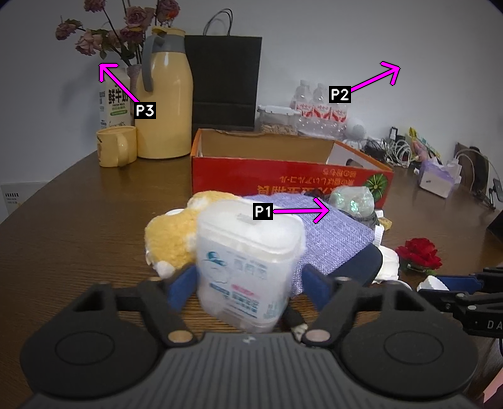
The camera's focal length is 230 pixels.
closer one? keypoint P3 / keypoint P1 keypoint P1
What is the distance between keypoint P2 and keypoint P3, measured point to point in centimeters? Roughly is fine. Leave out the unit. 109
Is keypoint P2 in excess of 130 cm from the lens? No.
